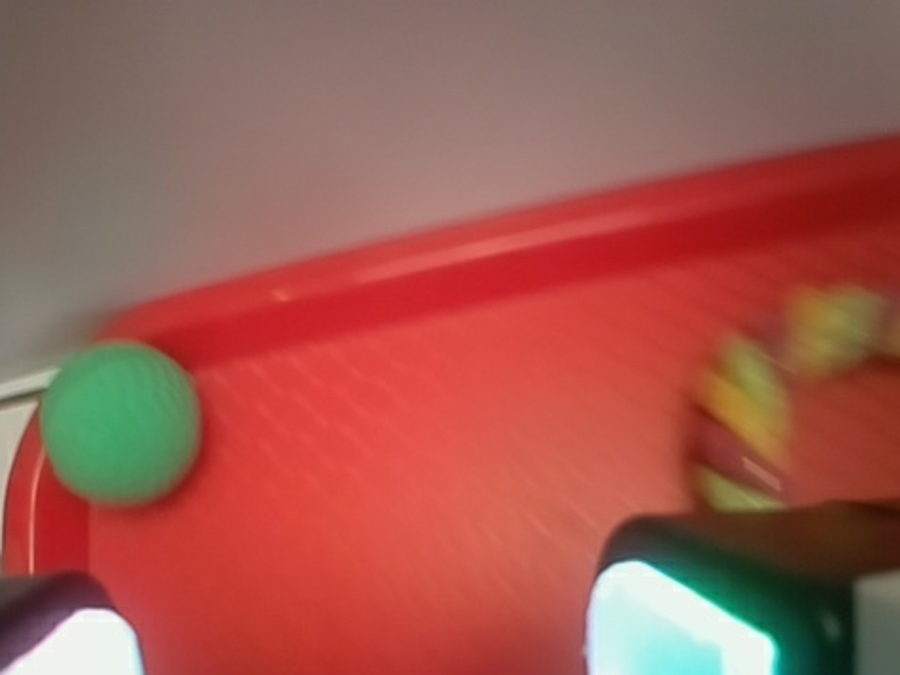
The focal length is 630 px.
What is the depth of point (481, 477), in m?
0.154
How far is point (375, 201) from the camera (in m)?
0.156
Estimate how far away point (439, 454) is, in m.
0.157
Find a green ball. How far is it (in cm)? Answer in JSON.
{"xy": [121, 424], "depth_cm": 14.7}
